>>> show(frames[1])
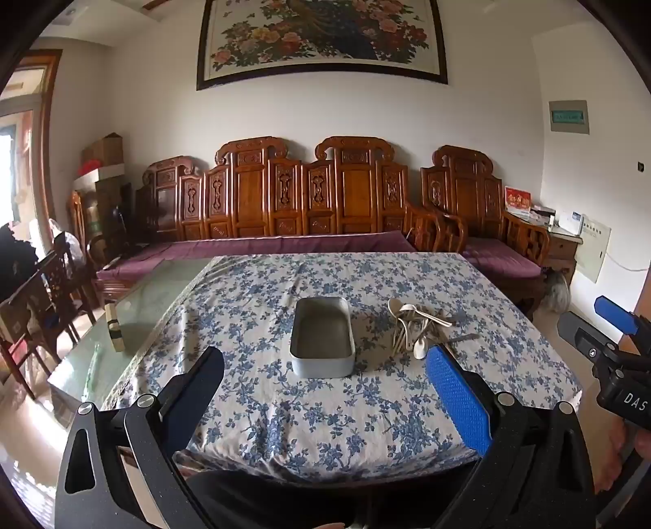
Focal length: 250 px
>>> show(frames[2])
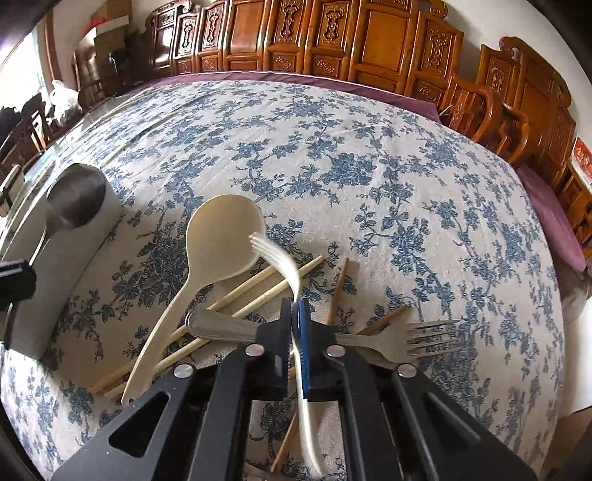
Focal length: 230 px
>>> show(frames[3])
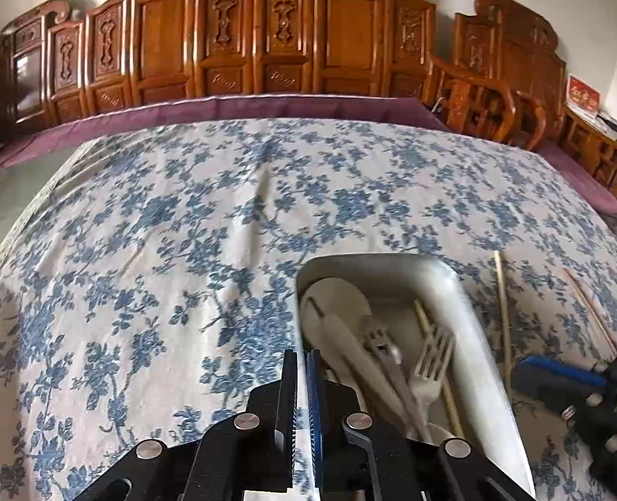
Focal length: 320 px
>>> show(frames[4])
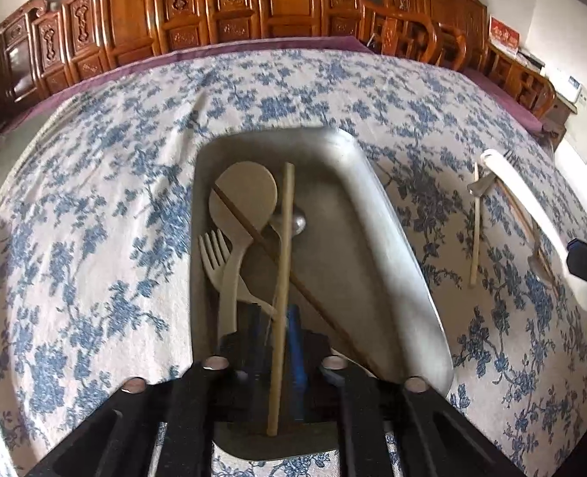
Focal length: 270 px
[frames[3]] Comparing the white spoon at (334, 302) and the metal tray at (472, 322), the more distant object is the white spoon.
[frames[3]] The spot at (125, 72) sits 94.8cm from the camera.
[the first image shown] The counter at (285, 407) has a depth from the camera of 38.9cm.
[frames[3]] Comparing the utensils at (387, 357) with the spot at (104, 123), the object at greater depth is the spot at (104, 123).
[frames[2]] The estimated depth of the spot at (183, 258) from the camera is 16.2cm.
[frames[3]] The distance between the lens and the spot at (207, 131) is 51.1cm.
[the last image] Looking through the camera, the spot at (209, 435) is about 5.1cm away.
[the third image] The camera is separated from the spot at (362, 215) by 35.2cm.
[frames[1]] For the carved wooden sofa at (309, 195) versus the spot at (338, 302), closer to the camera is the spot at (338, 302).
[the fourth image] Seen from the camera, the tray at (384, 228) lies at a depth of 16.8cm.
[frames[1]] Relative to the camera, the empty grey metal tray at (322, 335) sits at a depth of 56.2cm.
